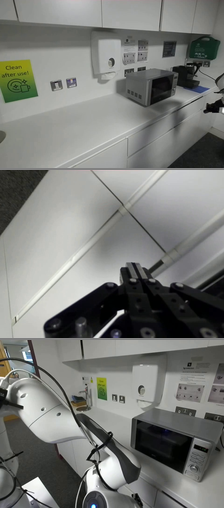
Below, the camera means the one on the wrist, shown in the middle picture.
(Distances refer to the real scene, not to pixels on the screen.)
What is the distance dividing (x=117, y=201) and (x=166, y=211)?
11.2 cm

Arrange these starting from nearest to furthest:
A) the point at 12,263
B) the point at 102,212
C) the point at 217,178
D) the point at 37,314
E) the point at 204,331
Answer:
the point at 204,331
the point at 217,178
the point at 102,212
the point at 37,314
the point at 12,263

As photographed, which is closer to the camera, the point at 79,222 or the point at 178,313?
the point at 178,313

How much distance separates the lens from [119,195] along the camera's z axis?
14.65 inches

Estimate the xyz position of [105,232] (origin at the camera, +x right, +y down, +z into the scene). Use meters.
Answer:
(-0.014, -0.048, 0.372)

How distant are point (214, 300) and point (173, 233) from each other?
0.203m

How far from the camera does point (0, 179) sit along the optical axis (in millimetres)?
517

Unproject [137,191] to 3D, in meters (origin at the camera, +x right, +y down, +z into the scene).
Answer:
(0.051, -0.127, 0.350)

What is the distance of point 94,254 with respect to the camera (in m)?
0.377

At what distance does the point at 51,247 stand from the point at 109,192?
0.217m

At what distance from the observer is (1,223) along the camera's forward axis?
2.070 feet

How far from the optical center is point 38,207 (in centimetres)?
55.4

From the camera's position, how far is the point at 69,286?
40.1 cm

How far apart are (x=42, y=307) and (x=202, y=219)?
41.3 cm

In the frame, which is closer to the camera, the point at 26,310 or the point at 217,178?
the point at 217,178

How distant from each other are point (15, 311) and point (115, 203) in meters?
0.431

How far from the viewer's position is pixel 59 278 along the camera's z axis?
0.424 meters

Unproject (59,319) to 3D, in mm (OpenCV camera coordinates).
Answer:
(-27, 34, 86)

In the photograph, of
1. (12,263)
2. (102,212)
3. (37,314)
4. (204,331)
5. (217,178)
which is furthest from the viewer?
(12,263)

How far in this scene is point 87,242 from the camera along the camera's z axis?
0.393 m

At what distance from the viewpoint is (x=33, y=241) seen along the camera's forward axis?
1.733 feet

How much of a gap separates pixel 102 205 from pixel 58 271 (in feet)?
0.656
